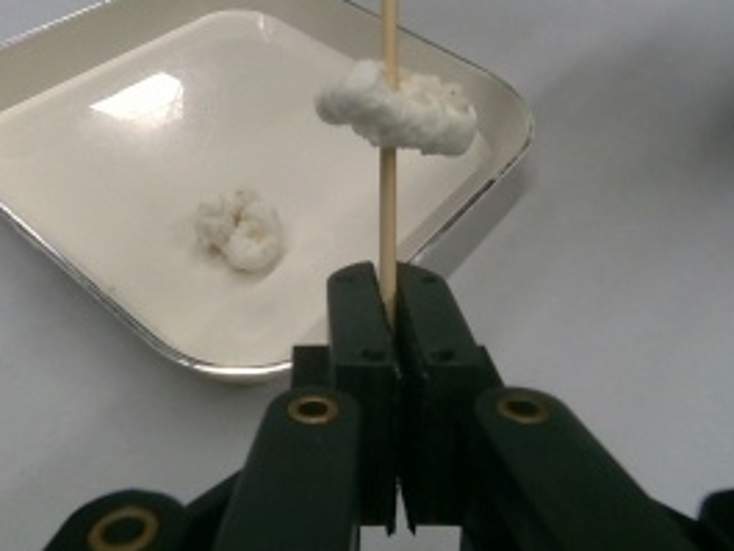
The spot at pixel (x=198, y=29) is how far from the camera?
approx. 23.5 cm
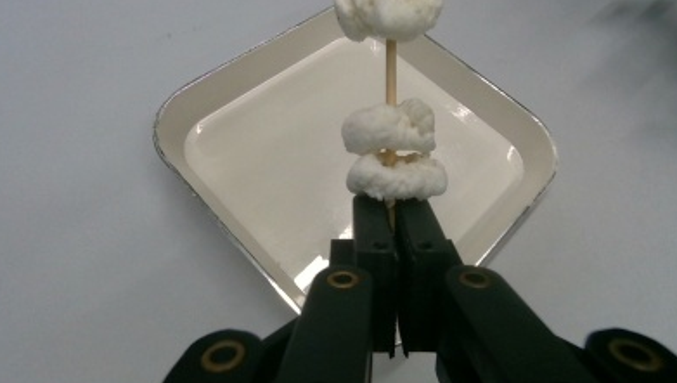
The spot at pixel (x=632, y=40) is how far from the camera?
approx. 25.6 cm
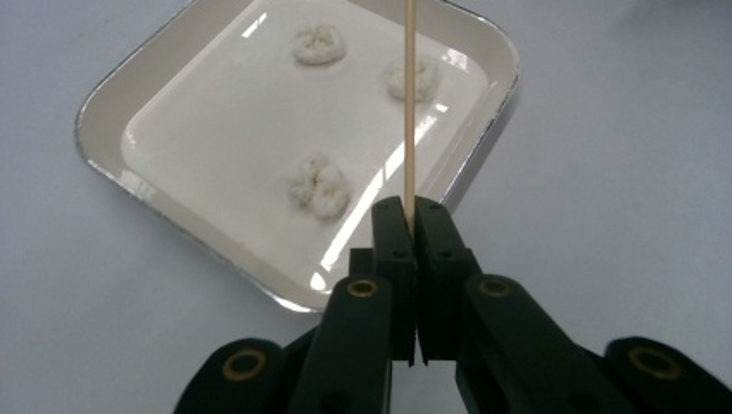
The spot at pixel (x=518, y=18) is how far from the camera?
approx. 19.5 cm
